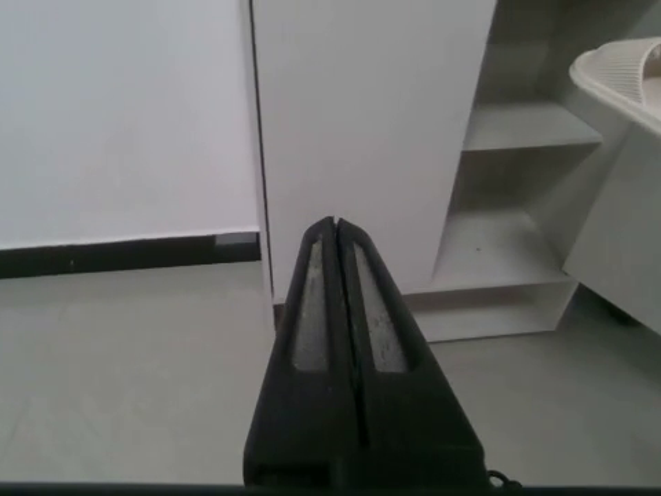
Pixel x=167, y=193 appears at a camera distance of 26 inches.
Pixel x=289, y=204 sits 18 inches from the camera.
Pixel x=540, y=110 has a depth from the camera of 23 inches.
Pixel x=327, y=43 has a depth from the camera of 15 inches.
Pixel x=540, y=110 and pixel x=327, y=43 sit about 13 inches from each other.
